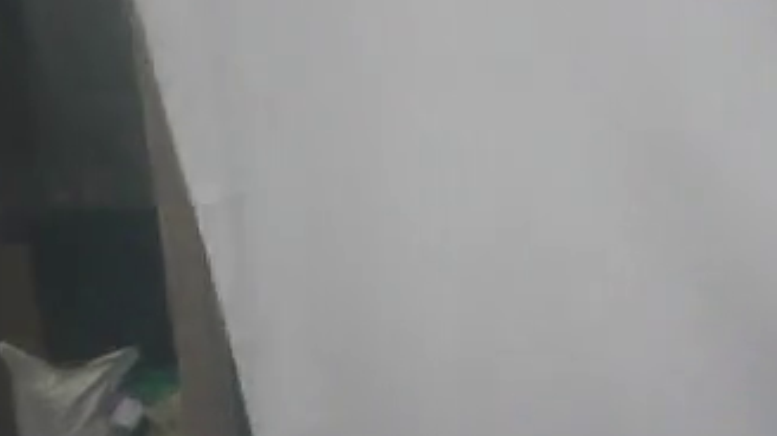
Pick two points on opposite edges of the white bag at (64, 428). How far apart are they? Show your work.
Real size ≈ 32.5 cm
Edges: (16, 427), (130, 431)
Apparent size = sqrt((130 - 16)^2 + (431 - 427)^2) = 114 px
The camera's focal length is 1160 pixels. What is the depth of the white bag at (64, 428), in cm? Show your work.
Distance from the camera = focal length * real size / apparent size = 1160 * 32.5 / 114 = 330.7 cm
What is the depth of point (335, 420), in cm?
103.8
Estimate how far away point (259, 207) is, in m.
1.016
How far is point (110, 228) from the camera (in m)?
3.458
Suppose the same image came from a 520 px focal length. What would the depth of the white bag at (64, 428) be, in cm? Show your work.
Distance from the camera = focal length * real size / apparent size = 520 * 32.5 / 114 = 148.2 cm
